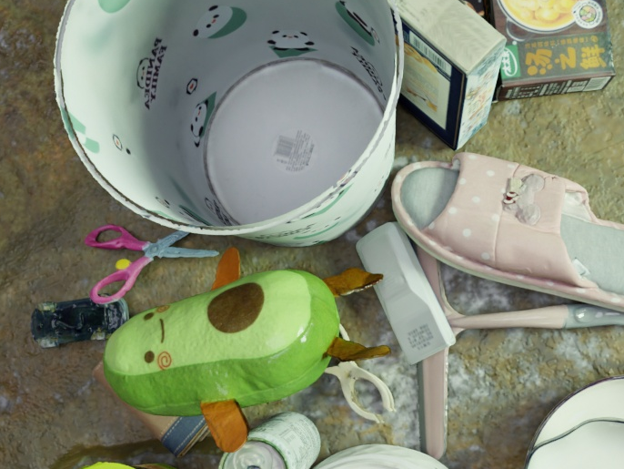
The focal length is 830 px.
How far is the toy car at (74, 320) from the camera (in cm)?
76.8
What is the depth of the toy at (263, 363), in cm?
68.1
